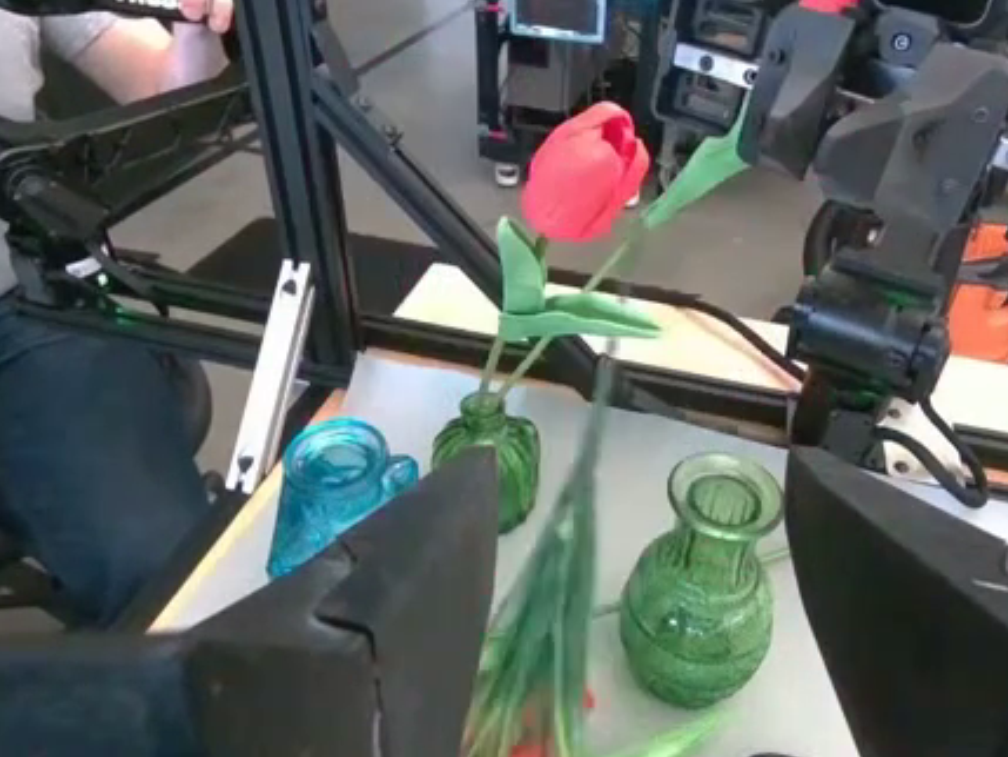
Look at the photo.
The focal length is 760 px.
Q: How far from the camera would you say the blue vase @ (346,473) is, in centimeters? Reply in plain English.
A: Looks like 33.8cm.
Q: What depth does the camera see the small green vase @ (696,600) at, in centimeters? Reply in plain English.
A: Close to 34.3cm.
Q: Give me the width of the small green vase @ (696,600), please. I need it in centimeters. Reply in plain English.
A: Looks like 6.3cm.
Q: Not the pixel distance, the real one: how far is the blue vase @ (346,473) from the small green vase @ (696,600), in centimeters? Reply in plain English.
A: It comes to 16.7cm.
